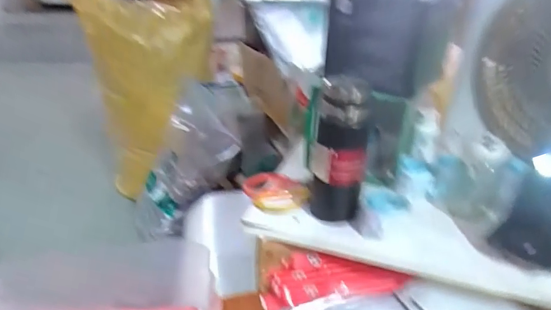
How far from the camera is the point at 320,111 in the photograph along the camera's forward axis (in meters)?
0.624

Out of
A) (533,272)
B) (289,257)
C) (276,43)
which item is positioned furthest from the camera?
(276,43)

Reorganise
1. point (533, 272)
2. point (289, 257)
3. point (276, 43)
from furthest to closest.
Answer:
1. point (276, 43)
2. point (289, 257)
3. point (533, 272)

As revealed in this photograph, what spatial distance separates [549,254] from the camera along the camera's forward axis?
1.839 feet

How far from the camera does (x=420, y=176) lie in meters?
0.725

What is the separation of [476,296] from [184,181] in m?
1.090

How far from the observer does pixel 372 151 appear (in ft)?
2.818

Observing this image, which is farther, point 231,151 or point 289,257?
point 231,151

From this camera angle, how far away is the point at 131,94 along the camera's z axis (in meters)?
1.603

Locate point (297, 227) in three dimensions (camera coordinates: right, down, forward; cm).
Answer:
(3.3, 11.1, 65.9)

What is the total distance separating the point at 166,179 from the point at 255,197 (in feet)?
2.667

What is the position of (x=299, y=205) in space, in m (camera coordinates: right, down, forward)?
(0.040, 0.083, 0.710)

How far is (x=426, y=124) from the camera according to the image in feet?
2.654

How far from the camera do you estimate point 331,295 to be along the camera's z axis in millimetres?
636

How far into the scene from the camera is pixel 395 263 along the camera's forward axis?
24.20 inches

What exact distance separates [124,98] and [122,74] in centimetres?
10.1

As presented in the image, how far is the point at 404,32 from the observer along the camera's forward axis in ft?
2.194

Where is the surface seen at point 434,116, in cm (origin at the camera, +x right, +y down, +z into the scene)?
(29.7, -7.1, 80.4)

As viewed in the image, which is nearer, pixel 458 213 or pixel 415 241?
pixel 415 241

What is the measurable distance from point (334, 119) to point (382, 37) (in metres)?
0.177

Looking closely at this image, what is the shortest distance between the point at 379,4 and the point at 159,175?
1.089 m

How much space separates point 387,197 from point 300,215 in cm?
13.8

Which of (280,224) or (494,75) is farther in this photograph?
(494,75)
